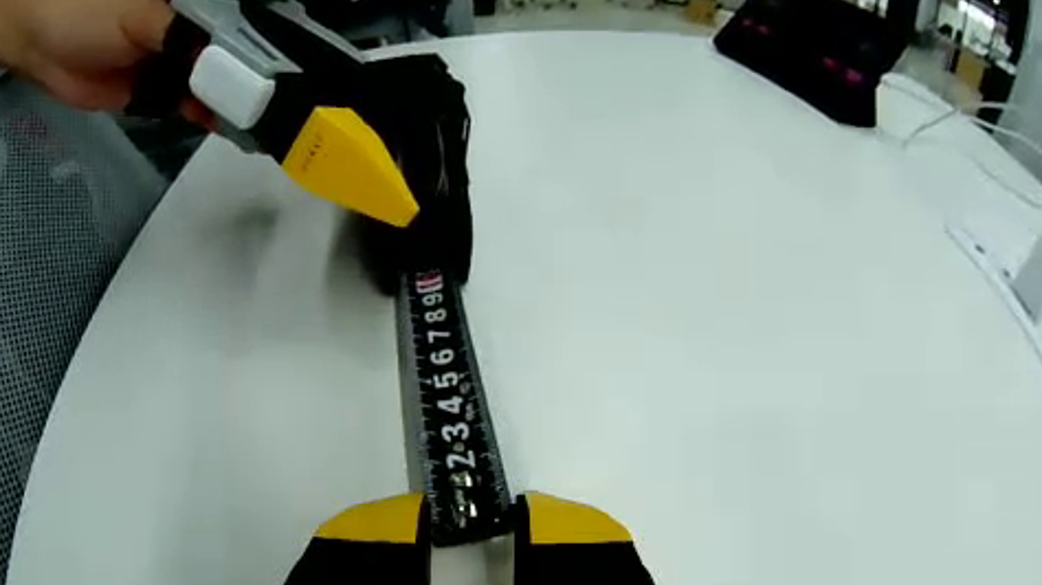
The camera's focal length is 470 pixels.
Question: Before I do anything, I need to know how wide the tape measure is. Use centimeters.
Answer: 2.4

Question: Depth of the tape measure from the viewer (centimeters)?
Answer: 13.3

